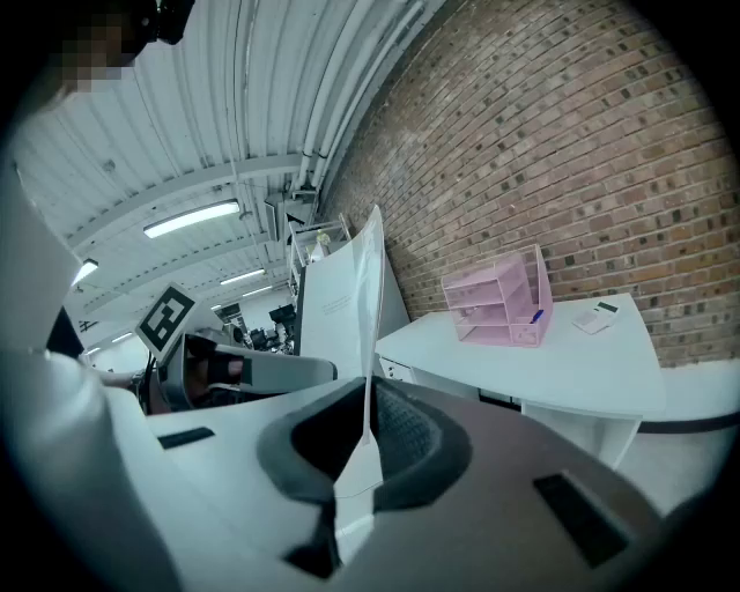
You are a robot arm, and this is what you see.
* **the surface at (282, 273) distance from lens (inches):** 153.6
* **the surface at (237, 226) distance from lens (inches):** 101.0
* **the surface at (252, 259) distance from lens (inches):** 144.1
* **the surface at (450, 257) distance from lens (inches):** 39.7
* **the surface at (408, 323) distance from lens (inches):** 56.5
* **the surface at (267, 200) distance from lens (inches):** 79.0
